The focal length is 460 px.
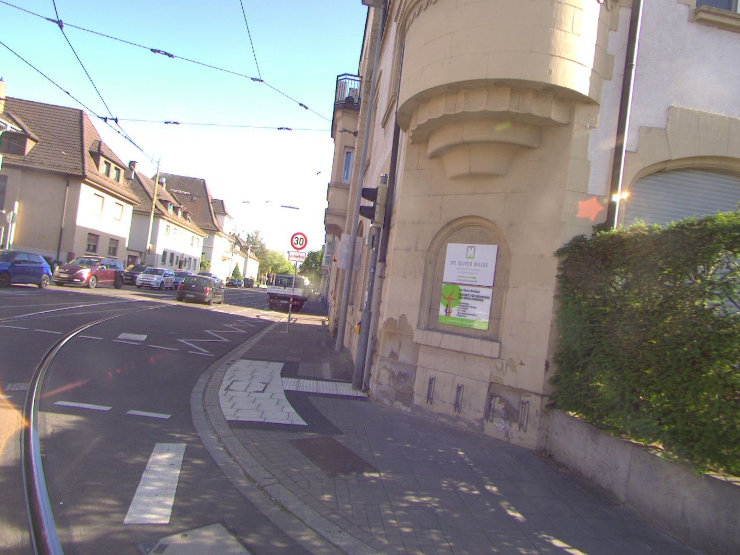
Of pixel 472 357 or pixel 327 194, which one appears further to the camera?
pixel 327 194

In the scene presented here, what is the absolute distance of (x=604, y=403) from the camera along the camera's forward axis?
416 centimetres

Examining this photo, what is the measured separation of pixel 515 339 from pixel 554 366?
0.51 m

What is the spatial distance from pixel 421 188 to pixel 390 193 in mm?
813

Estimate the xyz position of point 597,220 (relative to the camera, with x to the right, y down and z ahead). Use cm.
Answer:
(256, -61, 520)

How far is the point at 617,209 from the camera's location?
16.5ft

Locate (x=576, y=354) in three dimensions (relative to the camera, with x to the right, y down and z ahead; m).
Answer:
(2.10, 0.75, 4.66)

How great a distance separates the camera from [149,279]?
30.1 meters

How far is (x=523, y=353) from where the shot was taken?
526 centimetres

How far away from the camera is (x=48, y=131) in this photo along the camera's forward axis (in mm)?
34293

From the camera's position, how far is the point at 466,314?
5.86 meters

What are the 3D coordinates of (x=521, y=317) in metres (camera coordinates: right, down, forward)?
(1.76, 0.46, 5.33)

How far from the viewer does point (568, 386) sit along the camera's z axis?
471 centimetres

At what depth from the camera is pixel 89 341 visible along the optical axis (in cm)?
824

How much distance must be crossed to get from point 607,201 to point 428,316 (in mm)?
2497

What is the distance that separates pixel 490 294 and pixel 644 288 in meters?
2.02

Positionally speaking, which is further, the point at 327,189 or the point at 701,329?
the point at 327,189

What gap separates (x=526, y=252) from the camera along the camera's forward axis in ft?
17.6

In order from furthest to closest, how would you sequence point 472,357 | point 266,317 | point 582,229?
1. point 266,317
2. point 472,357
3. point 582,229

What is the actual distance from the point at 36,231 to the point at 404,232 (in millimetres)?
35012

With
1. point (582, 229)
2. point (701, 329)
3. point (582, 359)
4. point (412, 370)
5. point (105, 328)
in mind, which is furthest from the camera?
point (105, 328)

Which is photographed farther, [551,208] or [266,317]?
[266,317]

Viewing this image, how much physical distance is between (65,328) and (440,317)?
7890 mm
